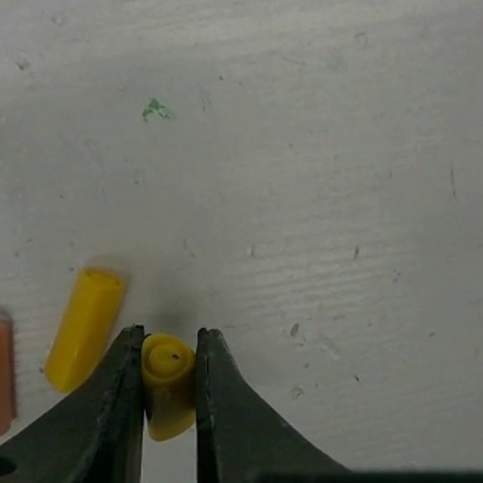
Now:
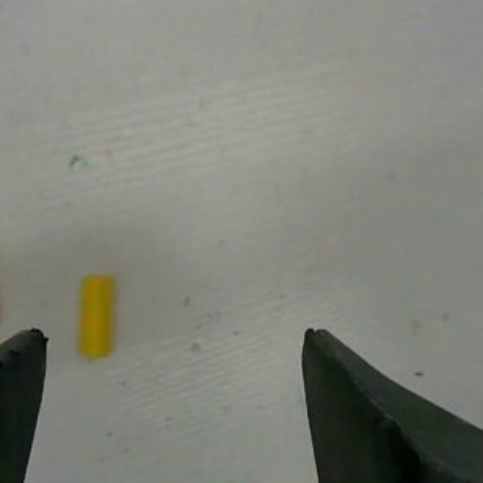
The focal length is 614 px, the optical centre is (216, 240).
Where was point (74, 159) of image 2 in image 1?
[153, 105]
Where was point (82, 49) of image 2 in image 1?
out of view
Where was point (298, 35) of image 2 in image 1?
out of view
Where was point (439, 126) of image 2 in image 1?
out of view
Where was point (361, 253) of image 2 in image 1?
out of view
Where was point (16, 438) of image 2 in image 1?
on the gripper
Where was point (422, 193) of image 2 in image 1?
out of view
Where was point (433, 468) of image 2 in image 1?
on the gripper
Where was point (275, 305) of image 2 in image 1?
[422, 348]
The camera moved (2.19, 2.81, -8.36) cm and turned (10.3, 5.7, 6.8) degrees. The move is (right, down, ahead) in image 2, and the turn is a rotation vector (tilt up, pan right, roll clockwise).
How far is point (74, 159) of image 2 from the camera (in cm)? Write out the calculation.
Match in image 1: (153, 105)
Lens distortion: small
Corrected for the turn = (153, 105) rotated by (-10.3, -5.7, -6.8) degrees = (83, 228)
Parallax in y = 228 - 159 = 69 px
Pixels from centre = 228 - 240 = -12 px
Depth = (focal length * move down - pixels from centre * move ahead) / parallax = (614 * 2.81 - (-12) * (-8.36)) / 69 = (1725.34 - 100.32) / 69 = 1625.02 / 69 = 23.6 cm
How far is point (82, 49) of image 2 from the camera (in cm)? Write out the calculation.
Match in image 1: out of view, so can't triangulate
Depth by eye ≈ 23.4 cm
